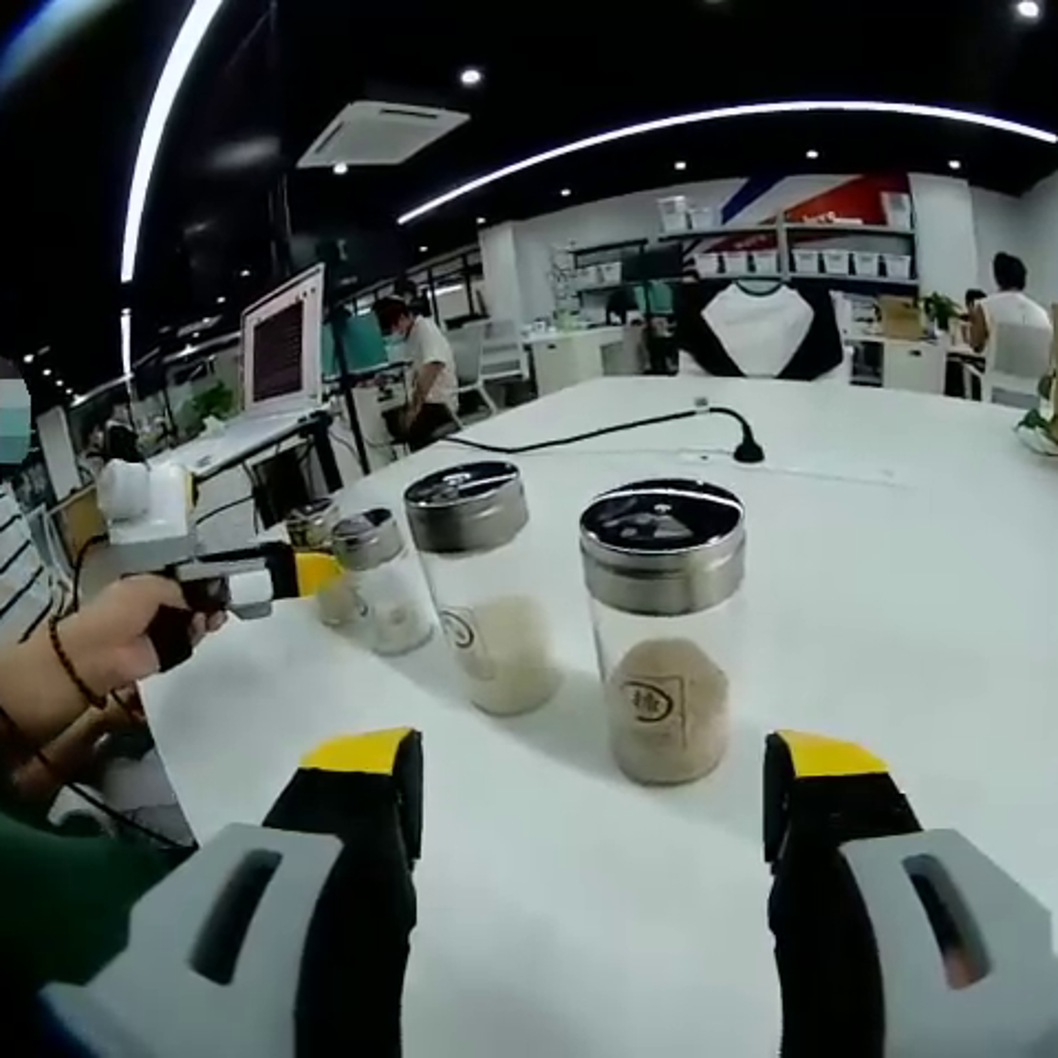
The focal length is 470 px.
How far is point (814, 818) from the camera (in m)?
0.069
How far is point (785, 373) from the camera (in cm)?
111.2
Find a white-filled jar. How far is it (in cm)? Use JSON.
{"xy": [468, 512], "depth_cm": 18.0}
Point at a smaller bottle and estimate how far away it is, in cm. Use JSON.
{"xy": [393, 616], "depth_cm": 26.8}
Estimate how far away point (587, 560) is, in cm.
14.5
